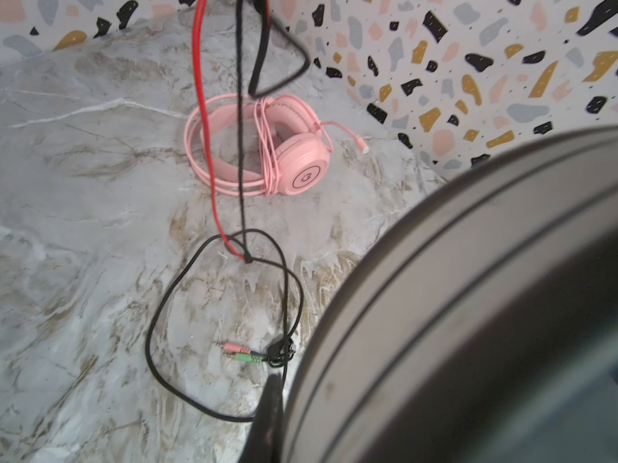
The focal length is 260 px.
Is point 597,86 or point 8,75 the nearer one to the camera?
point 8,75

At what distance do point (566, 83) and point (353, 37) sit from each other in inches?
16.35

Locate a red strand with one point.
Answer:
(205, 120)

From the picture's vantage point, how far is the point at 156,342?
0.299 m

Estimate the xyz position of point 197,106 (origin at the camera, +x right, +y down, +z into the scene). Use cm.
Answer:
(-19.4, -20.1, 44.8)

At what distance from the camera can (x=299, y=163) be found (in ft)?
1.265

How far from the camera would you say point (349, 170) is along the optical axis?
0.542 m

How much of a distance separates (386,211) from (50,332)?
536 millimetres

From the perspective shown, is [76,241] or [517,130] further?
[517,130]

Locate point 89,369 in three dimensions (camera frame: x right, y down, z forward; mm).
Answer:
(-242, 142, 265)

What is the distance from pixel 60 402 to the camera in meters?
0.246

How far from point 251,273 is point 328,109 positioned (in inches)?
15.69

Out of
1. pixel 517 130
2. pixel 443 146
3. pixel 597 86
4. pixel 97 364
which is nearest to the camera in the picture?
pixel 97 364

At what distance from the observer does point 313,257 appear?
1.407 ft

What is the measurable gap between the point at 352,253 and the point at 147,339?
0.329 meters

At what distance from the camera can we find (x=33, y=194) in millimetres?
312

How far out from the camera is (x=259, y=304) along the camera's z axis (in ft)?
1.197

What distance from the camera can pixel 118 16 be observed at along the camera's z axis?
1.567ft
